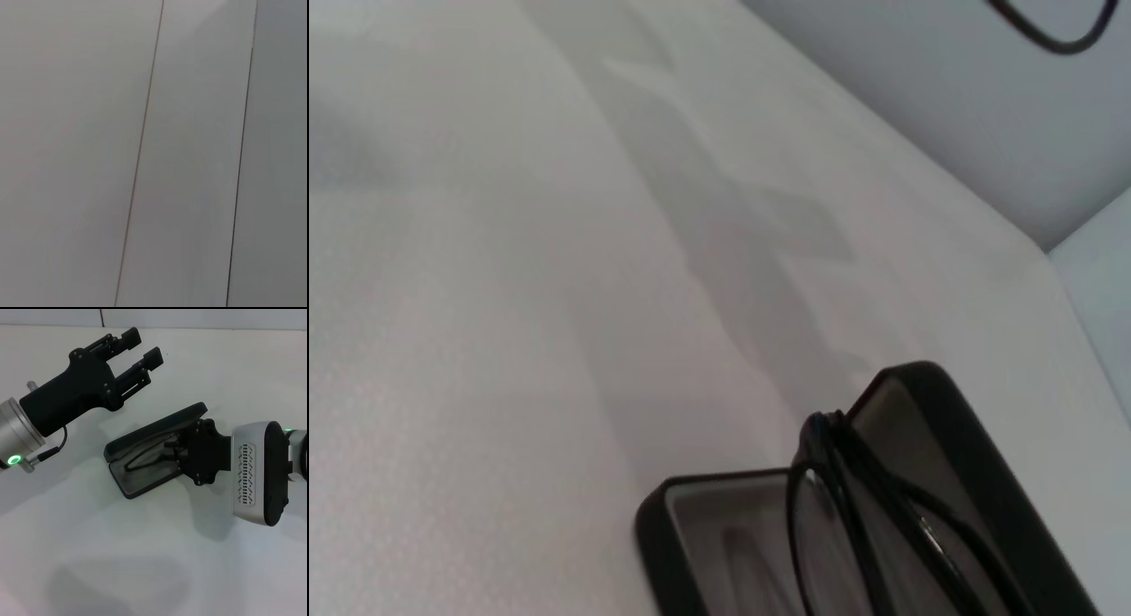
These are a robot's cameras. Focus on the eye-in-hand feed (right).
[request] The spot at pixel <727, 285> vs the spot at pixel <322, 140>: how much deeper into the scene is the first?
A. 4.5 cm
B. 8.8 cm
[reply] B
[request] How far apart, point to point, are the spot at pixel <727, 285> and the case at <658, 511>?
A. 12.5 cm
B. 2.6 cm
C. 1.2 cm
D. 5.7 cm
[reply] A
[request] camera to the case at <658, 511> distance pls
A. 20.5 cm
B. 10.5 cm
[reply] A
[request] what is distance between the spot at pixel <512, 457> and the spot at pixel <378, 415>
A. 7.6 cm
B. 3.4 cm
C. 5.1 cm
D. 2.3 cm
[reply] B
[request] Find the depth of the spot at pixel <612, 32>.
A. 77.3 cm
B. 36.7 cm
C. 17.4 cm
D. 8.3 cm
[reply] B
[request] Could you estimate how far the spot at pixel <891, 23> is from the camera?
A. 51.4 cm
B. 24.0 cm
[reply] A
